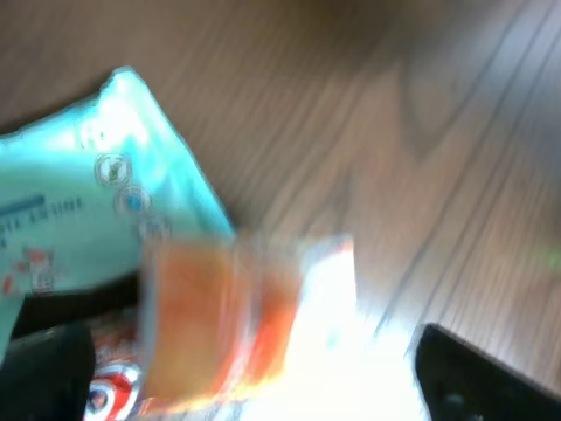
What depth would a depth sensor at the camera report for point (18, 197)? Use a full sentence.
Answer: Point (18, 197) sits 126 mm from the camera.
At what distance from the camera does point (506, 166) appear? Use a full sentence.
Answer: The z-distance from the camera to point (506, 166) is 253 mm.
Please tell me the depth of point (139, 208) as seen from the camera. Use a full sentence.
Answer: As far as I can tell, point (139, 208) is 140 mm from the camera.
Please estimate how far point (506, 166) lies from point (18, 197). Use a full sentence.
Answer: As the crow flies, point (506, 166) to point (18, 197) is 270 mm.
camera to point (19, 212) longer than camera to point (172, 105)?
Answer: nope
